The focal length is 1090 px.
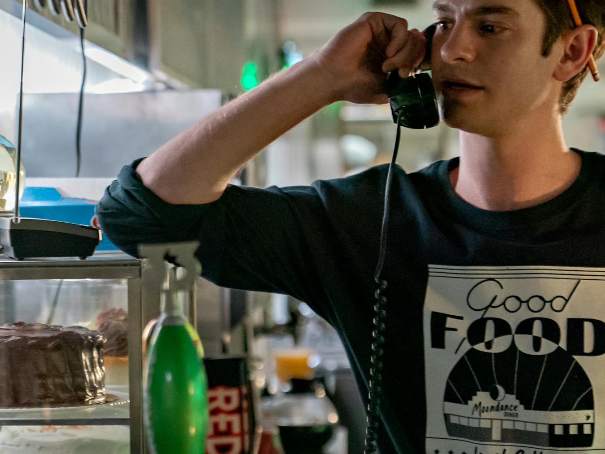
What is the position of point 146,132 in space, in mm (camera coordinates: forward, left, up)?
(2639, 378, 230)

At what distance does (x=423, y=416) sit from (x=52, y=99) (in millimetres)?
1378

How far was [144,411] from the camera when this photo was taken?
1475 millimetres

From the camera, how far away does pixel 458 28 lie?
170 cm

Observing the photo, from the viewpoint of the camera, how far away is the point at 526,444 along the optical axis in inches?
64.4

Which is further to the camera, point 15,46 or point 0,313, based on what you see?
point 15,46

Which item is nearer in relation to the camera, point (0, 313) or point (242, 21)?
point (0, 313)

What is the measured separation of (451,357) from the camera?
168 cm

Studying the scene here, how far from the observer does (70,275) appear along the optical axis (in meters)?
1.60

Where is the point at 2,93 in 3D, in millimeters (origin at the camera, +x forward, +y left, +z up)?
(2789, 776, 349)

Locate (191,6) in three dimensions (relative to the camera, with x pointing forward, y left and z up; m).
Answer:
(3.79, 0.38, 0.76)

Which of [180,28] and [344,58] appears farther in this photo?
[180,28]

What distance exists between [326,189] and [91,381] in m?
0.50

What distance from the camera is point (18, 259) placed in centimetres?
160

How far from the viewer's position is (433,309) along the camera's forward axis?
1700 mm

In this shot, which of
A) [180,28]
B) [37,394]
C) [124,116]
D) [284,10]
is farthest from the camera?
[284,10]

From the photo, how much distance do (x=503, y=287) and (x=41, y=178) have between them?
1.15 metres

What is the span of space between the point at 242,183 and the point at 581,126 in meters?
5.46

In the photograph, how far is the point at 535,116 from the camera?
1.76 m

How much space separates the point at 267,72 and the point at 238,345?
321 cm

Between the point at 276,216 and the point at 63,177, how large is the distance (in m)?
1.03

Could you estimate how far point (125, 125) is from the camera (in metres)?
2.65

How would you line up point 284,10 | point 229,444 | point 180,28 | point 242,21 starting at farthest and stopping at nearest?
point 284,10, point 242,21, point 180,28, point 229,444
